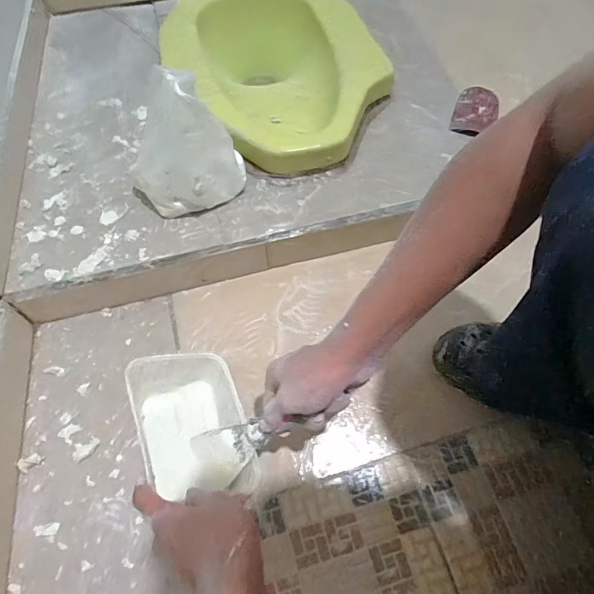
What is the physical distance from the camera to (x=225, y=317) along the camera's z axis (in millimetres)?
623

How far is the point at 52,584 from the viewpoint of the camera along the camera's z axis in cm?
47.1

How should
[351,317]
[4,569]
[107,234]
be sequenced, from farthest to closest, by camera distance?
1. [107,234]
2. [4,569]
3. [351,317]

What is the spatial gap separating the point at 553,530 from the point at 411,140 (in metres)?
0.578

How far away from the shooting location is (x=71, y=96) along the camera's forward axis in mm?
727

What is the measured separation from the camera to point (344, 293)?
2.100 ft

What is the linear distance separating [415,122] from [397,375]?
1.390 ft

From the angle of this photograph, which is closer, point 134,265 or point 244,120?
point 134,265

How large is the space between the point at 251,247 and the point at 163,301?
0.153m

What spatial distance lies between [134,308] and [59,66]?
1.615ft

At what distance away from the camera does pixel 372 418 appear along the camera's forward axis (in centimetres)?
55.3

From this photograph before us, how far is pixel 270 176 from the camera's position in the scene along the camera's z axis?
2.094 feet

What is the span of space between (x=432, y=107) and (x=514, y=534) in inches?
25.29

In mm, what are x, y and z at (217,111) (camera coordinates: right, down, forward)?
(-116, -272, 623)

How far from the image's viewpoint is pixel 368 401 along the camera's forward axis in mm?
559

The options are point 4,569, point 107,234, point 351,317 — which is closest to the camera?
point 351,317

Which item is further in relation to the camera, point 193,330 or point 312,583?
point 193,330

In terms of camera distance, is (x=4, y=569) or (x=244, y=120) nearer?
(x=4, y=569)

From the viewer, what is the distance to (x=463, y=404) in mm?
574

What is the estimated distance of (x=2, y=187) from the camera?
0.578m

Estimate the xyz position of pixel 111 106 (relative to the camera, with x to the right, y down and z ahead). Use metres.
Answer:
(-0.312, -0.322, 0.716)

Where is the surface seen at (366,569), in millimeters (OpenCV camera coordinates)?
(79, 313, 487)

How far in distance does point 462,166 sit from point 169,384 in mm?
418
